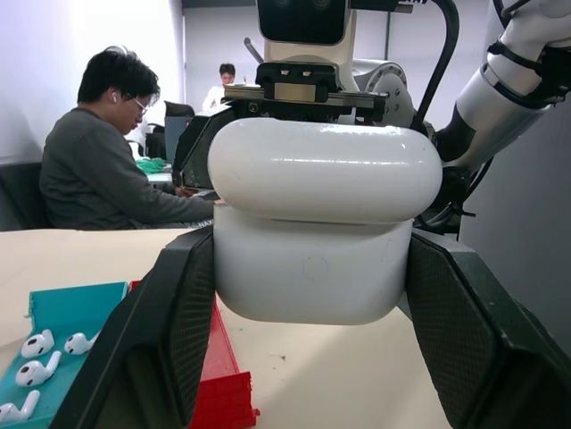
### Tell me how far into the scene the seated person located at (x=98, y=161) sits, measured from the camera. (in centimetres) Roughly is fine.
Its depth is about 92 centimetres.

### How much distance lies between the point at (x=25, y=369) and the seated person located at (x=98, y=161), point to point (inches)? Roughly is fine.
Roughly 30 inches in a straight line.

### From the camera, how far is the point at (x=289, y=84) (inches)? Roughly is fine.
Depth: 7 inches.

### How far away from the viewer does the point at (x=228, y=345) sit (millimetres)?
It's 292 millimetres away.

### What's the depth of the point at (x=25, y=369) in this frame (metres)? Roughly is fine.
That's 0.26 metres.

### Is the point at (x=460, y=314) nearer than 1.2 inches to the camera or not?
No

